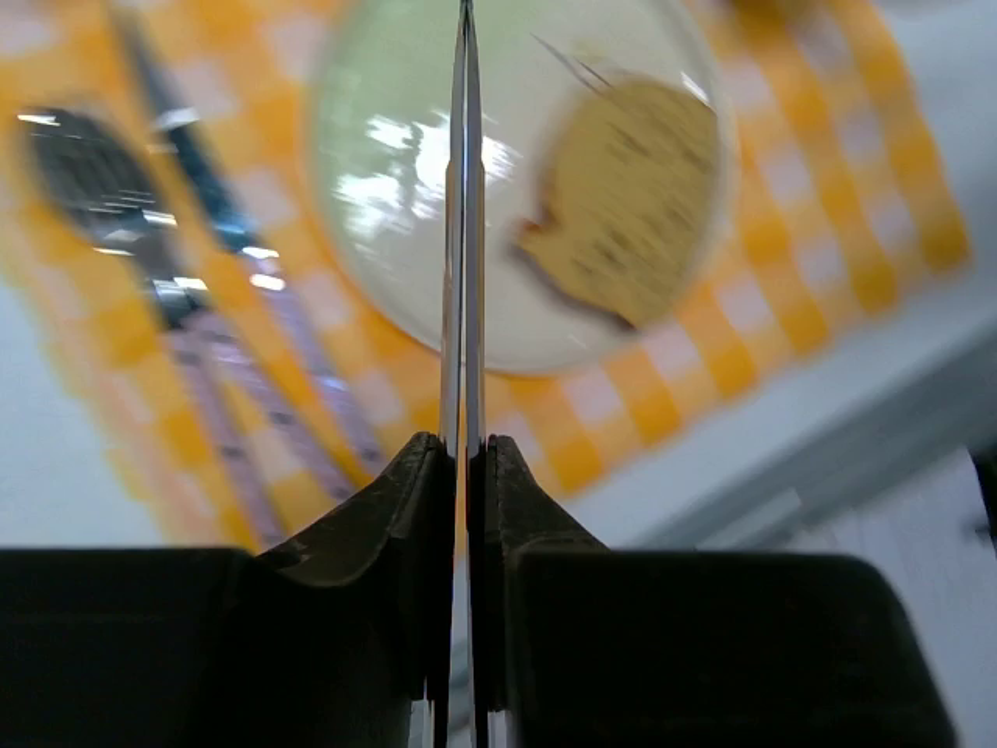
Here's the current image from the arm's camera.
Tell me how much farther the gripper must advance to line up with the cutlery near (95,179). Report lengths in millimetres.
154 millimetres
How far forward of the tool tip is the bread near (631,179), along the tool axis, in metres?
0.197 metres
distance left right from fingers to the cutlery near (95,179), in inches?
left 6.6 inches
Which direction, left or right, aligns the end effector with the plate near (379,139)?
left
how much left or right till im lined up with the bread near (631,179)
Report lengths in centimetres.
right 7.8 centimetres
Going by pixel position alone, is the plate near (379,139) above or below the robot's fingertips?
above
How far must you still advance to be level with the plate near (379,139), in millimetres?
188 millimetres
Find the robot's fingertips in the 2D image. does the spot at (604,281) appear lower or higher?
higher
